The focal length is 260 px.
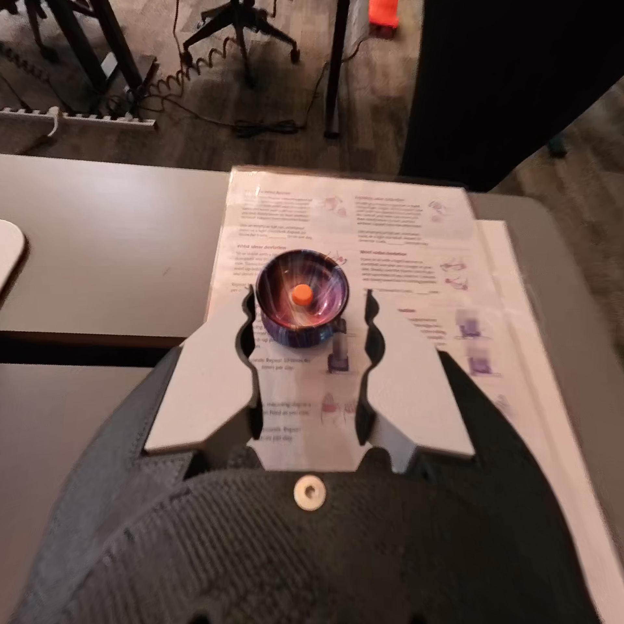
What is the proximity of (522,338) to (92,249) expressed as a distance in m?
0.324

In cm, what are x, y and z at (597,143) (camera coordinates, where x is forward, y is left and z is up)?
(155.7, -169.8, 100.4)

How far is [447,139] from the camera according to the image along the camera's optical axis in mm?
329

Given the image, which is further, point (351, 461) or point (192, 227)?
point (192, 227)

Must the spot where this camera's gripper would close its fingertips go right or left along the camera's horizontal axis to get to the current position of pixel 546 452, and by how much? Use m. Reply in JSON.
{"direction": "right", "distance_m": 0.144}

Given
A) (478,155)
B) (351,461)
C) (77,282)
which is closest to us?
(351,461)

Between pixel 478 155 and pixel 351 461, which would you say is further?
pixel 478 155

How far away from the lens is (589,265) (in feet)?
3.812

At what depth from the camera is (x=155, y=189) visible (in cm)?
22.3

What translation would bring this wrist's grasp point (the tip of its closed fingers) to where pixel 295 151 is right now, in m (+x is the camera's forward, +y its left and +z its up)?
(1.164, 0.081, 0.792)

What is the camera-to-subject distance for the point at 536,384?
178 mm

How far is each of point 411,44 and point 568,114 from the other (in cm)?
238.3

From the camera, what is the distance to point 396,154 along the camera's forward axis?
54.25 inches

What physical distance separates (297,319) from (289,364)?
0.116 feet

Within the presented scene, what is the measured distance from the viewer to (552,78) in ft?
0.870

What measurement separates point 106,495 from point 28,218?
253mm

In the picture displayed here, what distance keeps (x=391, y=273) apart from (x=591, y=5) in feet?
0.946

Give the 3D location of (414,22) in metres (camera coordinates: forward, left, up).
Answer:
(2.067, -0.810, 2.287)

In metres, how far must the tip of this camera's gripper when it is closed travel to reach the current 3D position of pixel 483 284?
0.148

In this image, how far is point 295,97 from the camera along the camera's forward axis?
1.502 m

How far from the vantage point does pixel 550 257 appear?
8.91 inches

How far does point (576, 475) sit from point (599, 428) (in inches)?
1.49

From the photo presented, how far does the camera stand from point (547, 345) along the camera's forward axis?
0.626 ft

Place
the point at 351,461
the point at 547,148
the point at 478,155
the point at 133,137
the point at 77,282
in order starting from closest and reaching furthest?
the point at 351,461, the point at 77,282, the point at 478,155, the point at 133,137, the point at 547,148

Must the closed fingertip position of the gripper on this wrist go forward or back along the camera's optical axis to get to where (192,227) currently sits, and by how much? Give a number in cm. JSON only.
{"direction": "forward", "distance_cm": 5.8}

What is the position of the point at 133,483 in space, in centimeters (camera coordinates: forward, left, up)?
(5.5, 3.7, -3.6)

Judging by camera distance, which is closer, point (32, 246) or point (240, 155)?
point (32, 246)
